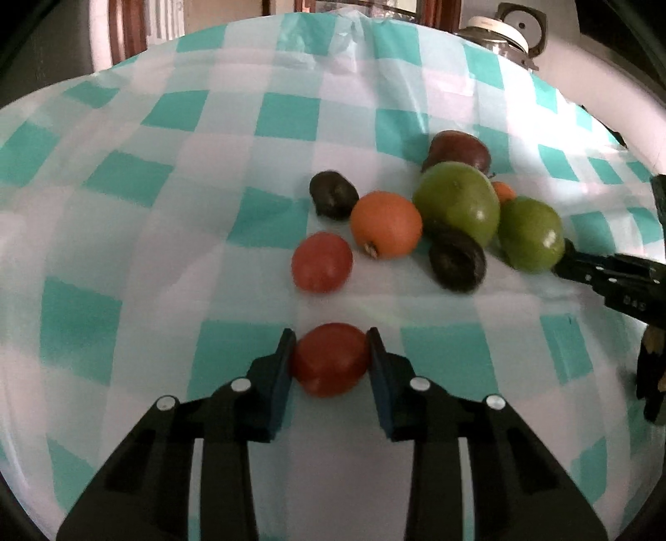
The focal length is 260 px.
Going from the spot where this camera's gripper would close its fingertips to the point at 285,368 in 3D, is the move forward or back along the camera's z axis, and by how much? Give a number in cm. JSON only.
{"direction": "back", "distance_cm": 3.8}

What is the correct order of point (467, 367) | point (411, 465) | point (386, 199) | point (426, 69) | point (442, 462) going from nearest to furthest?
1. point (442, 462)
2. point (411, 465)
3. point (467, 367)
4. point (386, 199)
5. point (426, 69)

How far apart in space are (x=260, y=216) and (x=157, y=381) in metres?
0.13

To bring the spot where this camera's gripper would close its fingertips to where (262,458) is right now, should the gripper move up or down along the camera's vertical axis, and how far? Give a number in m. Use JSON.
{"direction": "down", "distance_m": 0.047}

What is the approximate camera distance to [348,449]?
0.312ft

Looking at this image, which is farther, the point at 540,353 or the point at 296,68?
the point at 296,68

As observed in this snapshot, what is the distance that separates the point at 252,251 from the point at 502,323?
0.558ft

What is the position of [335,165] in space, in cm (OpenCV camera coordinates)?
(0.2, -9.3, 20.5)

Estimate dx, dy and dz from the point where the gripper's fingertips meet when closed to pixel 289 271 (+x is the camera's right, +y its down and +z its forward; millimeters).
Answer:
(-26, -37, 26)

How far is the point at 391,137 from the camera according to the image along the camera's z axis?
21.8 cm

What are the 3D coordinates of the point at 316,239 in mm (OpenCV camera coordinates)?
(-8, -19, 136)

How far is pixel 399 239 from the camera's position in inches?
5.67

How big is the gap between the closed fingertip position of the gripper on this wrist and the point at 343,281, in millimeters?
32

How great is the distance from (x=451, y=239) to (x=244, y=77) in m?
0.23

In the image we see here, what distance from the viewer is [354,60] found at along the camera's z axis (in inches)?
7.37

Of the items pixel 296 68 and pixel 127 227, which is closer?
pixel 127 227

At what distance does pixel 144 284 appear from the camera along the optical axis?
122 millimetres

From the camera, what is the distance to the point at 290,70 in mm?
189

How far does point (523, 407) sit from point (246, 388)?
0.14 m

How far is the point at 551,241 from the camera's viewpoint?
0.13 metres

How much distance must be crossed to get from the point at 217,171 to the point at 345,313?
0.467ft

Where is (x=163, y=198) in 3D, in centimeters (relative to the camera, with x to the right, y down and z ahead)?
(-10.1, -4.5, 12.5)

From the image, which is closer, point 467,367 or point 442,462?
point 442,462

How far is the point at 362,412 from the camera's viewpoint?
0.11 metres

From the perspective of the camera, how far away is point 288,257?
163mm

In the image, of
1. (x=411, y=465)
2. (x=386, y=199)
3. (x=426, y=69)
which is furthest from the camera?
(x=426, y=69)
